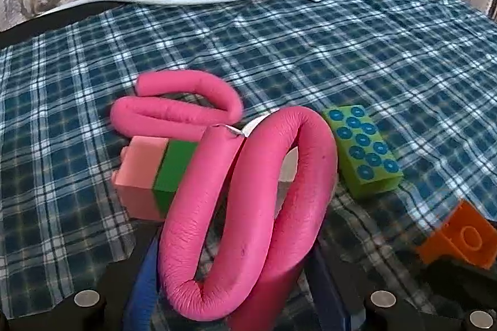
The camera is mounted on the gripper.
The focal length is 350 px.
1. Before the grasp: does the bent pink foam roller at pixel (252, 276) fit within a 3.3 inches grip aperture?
yes
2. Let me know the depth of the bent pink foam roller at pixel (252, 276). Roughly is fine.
4 inches
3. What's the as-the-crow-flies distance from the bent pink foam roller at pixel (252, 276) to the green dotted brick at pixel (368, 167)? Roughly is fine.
4 inches
